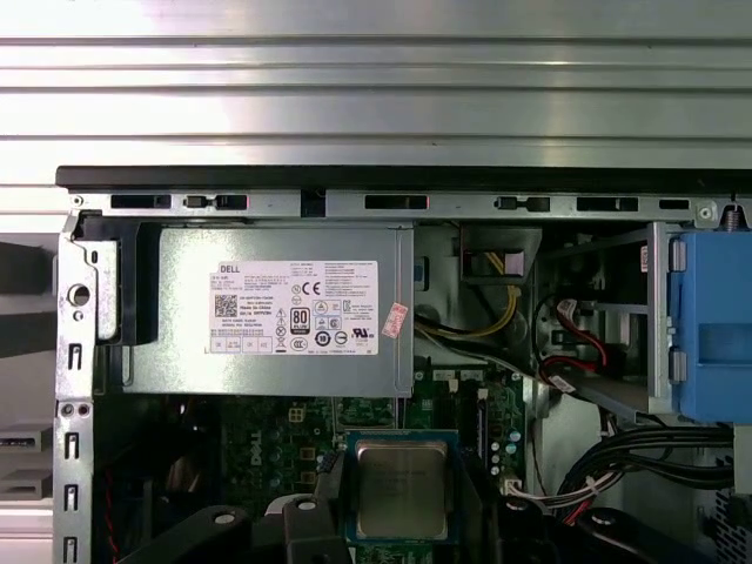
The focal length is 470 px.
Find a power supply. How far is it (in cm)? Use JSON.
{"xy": [277, 311], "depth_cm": 21.1}
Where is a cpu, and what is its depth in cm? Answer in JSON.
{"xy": [401, 487], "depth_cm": 15.0}
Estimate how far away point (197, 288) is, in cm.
21.2
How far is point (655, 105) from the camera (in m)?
0.371
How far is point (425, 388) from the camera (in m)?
0.352
